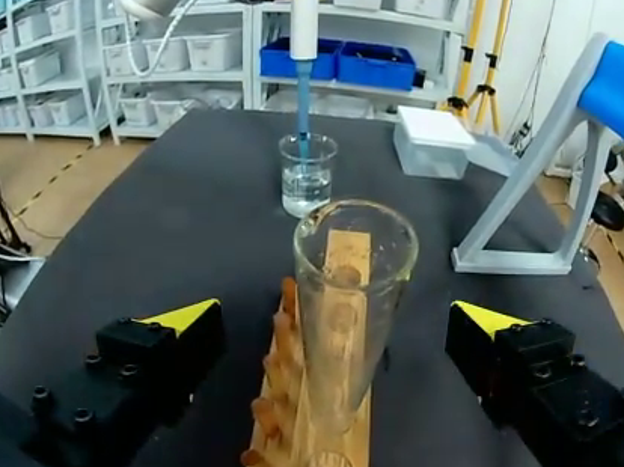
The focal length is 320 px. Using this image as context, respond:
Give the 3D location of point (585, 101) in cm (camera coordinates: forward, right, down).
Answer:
(16.3, 21.3, -9.6)

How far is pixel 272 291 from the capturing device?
0.297 m

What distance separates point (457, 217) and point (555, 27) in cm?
242.0

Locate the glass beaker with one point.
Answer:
[309,173]

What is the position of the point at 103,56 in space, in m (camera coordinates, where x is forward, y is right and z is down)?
(1.596, -1.490, -1.147)

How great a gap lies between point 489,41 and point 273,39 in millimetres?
1504

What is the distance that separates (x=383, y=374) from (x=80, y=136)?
306.1 cm

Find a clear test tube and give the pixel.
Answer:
(350, 296)

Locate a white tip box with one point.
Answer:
(433, 139)

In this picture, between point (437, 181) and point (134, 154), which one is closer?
point (437, 181)

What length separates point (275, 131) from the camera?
0.554 metres

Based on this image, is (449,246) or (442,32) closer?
(449,246)

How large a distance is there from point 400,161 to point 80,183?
2.096 metres

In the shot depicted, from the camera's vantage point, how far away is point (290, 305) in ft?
0.878

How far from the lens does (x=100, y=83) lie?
6.534 feet

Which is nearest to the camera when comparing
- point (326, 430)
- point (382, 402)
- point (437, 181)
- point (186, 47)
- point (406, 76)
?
point (326, 430)

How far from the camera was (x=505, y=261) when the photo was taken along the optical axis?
30.7 centimetres

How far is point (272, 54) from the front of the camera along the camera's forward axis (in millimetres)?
1486

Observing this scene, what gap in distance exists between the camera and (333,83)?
156.6 centimetres

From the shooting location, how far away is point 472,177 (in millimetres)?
459
